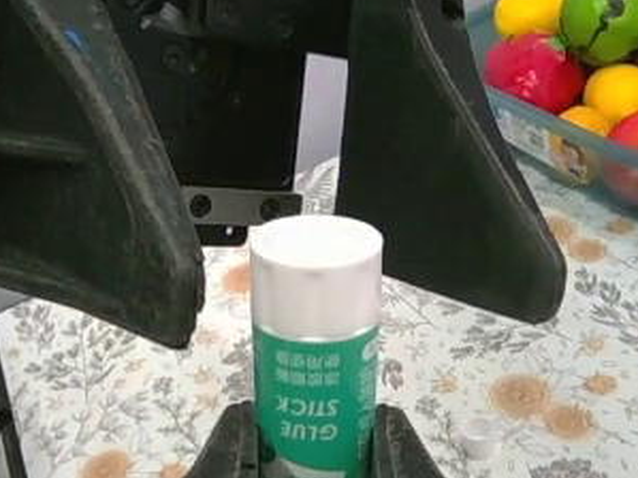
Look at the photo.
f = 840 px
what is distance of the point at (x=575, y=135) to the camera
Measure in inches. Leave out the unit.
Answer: 26.0
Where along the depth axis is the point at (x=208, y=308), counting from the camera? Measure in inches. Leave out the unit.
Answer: 28.6
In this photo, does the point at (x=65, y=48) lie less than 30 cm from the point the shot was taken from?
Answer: Yep
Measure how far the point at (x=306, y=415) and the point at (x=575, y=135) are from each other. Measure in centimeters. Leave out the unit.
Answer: 58.4
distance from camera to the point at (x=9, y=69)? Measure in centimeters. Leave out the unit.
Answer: 15.6
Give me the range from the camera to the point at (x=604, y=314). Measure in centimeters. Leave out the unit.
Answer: 61.0
